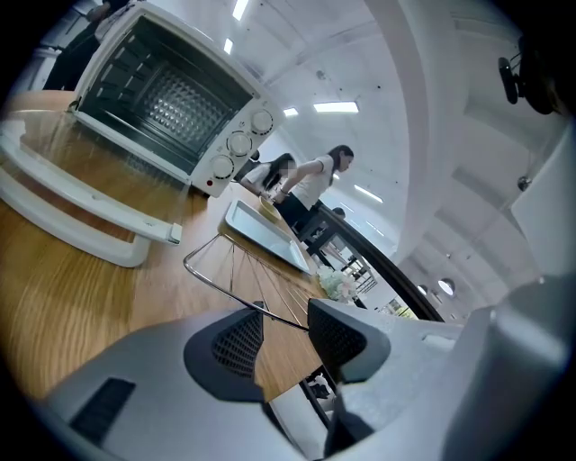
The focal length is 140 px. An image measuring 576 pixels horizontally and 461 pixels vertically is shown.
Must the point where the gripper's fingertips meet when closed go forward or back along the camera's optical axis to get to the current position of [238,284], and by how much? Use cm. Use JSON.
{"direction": "forward", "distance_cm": 8.0}

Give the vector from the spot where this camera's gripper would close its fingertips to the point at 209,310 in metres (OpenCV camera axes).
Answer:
(-0.091, 0.032, 0.016)

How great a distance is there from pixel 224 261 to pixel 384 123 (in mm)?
3735

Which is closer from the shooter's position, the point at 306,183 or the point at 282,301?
the point at 282,301

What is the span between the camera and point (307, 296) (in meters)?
0.312

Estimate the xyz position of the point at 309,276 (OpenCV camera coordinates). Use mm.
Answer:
(74, 143, 420)

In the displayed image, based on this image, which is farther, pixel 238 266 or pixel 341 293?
pixel 341 293

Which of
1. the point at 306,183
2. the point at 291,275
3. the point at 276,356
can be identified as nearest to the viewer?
the point at 276,356

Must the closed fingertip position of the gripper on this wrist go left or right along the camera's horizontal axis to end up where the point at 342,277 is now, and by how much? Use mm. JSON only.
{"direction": "right", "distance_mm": 167}

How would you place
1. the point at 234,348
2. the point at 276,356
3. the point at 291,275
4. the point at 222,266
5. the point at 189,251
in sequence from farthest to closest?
the point at 291,275 → the point at 222,266 → the point at 189,251 → the point at 276,356 → the point at 234,348

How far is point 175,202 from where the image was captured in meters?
0.205

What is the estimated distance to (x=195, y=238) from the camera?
190 mm

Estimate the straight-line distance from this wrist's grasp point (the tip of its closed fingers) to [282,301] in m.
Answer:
0.143

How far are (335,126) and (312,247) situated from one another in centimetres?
416.9

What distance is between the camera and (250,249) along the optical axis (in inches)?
11.37

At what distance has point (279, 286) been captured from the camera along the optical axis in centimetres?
26.2

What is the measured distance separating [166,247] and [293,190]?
0.939 m

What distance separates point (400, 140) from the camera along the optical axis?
6.903 ft

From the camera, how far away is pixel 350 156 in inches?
40.04

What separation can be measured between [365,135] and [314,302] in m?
4.195

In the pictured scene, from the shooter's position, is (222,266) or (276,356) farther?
(222,266)

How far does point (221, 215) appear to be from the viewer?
309 millimetres

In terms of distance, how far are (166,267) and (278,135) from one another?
227.48 inches

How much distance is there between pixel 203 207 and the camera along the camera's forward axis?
0.895ft

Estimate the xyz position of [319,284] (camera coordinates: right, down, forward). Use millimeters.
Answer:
(113, 176, 429)

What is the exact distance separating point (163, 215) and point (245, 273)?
6.26 inches

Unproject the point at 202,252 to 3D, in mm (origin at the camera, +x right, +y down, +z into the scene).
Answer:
(-123, 30, 181)
